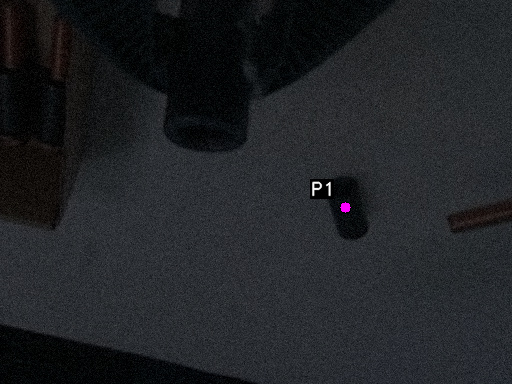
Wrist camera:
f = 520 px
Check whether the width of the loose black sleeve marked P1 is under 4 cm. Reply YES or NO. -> YES.
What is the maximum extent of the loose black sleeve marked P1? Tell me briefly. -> I'd put the loose black sleeve marked P1 at 3.6 cm.
